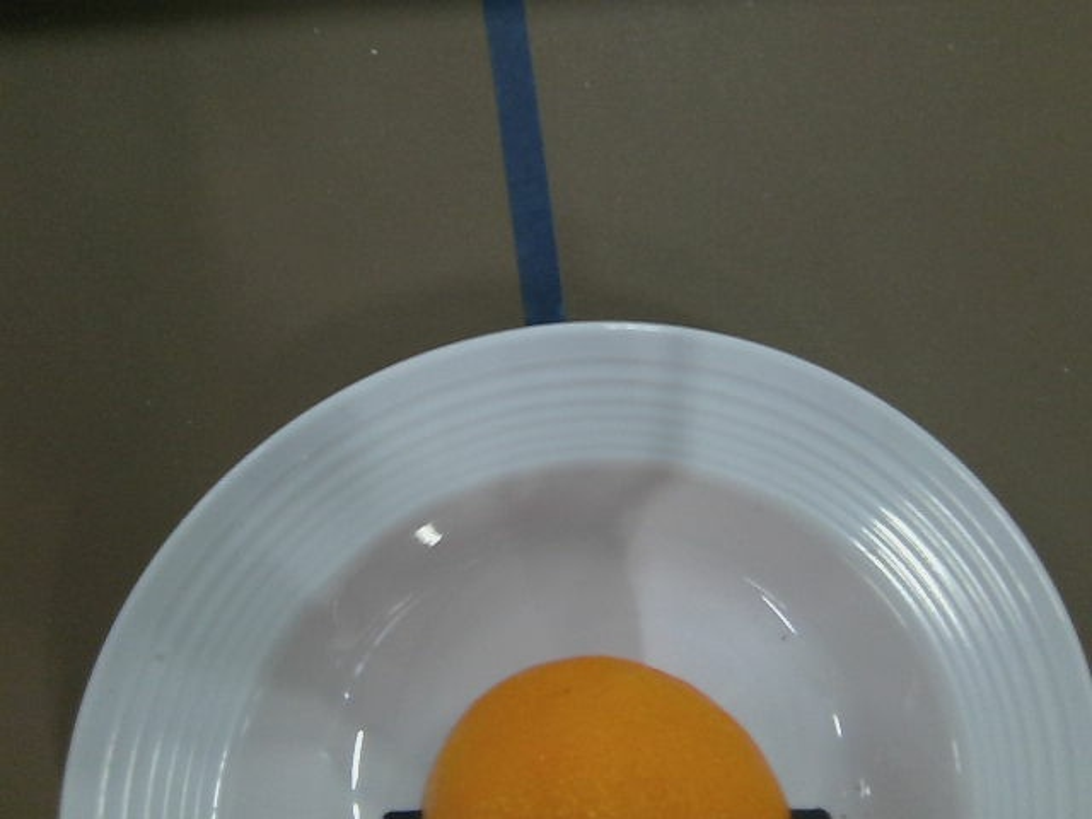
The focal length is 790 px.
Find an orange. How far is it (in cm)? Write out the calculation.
Position in the image: (582, 737)
Edge pixels: (449, 737), (749, 737)
Size in pixels = 749 − 449 = 300 px
Real size ≈ 5.4 cm
Distance = focal length × real size / size in pixels = 790 × 5.4 / 300 = 14.2 cm
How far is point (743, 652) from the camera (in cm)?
18.4
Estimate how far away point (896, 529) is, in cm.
16.9
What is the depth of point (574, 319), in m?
0.193
